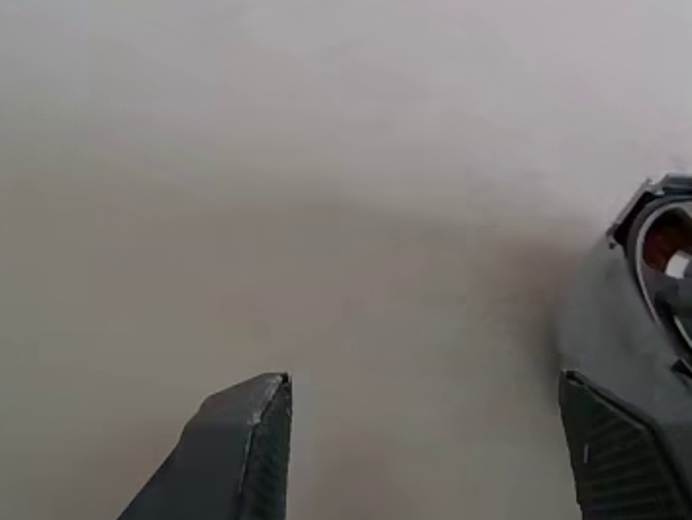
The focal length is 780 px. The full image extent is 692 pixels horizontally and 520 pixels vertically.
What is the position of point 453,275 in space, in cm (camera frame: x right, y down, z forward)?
(2.6, 0.4, 18.5)

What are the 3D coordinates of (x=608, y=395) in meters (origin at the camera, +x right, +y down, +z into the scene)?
(0.032, 0.017, 0.093)

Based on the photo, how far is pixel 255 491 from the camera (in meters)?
0.074

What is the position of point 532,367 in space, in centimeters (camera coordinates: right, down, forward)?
(4.1, 2.4, 17.1)

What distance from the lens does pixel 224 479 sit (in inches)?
2.78

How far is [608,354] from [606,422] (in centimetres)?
7.4

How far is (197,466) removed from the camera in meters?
0.073

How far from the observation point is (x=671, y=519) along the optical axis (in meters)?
0.069

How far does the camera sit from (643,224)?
16.2 centimetres

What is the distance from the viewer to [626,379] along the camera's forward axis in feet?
0.501

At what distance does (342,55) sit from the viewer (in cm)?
24.6

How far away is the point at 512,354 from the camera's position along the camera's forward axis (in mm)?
172

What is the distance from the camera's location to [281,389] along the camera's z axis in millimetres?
94
